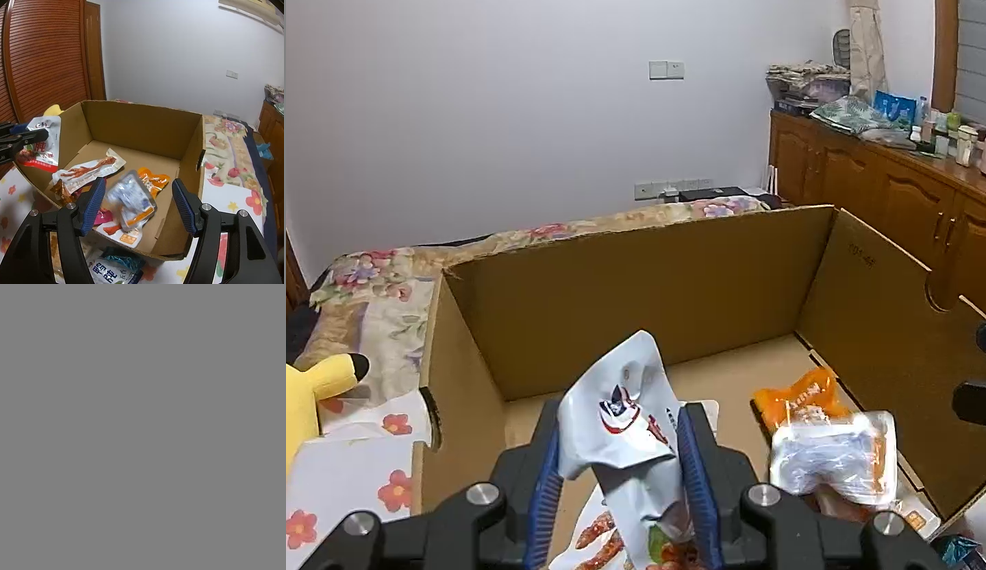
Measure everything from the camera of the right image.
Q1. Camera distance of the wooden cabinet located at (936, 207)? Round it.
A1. Close to 46 inches.

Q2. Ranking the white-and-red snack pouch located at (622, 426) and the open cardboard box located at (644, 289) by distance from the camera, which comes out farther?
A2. The open cardboard box is farther.

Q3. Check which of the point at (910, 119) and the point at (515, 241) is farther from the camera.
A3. The point at (910, 119) is further.

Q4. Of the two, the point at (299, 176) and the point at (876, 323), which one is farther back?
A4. The farther one is the point at (299, 176).

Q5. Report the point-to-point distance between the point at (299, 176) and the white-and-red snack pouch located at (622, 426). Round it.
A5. My estimate is 85 inches.

